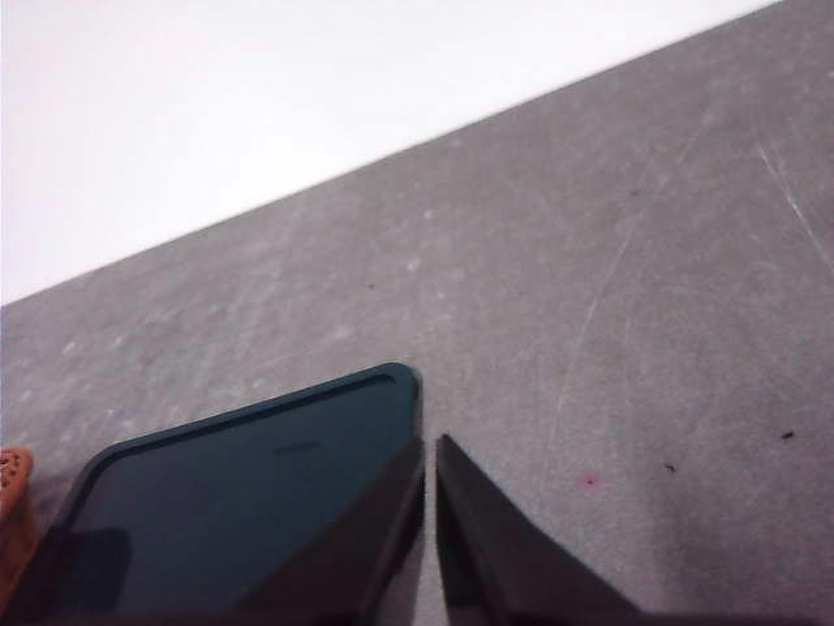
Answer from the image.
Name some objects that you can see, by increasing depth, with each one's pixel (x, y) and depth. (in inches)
1. dark plastic tray: [188, 518]; 14.0 in
2. orange woven basket: [18, 528]; 14.4 in

